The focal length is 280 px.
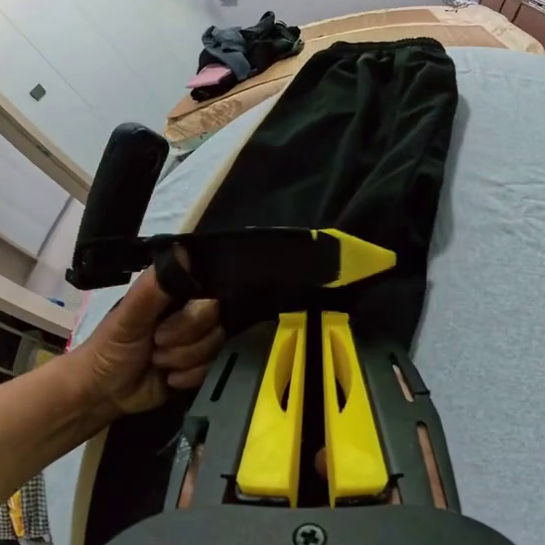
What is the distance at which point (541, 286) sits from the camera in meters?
0.20

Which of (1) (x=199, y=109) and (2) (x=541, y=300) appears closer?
(2) (x=541, y=300)

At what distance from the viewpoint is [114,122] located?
105.52 inches

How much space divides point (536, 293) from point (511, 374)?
9.2cm

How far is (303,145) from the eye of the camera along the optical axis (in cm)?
42.2

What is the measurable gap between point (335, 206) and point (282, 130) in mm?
197

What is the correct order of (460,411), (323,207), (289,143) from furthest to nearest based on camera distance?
(289,143)
(323,207)
(460,411)

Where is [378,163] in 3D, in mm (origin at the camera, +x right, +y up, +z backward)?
(136, 152, -351)

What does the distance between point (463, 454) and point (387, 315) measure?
0.488 ft

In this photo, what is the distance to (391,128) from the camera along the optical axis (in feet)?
1.25

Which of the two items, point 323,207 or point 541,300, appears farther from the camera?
point 323,207

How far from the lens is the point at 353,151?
373mm

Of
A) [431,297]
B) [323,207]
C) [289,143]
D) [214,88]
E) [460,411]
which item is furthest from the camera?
[214,88]

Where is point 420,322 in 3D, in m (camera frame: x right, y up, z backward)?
(0.144, -0.044, -0.246)

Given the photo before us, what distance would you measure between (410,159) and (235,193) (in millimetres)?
253

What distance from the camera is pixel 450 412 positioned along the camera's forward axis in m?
0.19

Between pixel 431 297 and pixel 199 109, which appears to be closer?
pixel 431 297

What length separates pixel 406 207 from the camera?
29.5cm

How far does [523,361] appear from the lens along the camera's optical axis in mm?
178

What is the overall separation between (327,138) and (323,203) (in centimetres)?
13.3

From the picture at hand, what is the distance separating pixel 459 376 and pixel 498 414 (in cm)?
5.2

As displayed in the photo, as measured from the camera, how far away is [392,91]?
0.41 metres

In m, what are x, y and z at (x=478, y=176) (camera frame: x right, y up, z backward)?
(0.261, 0.141, -0.300)
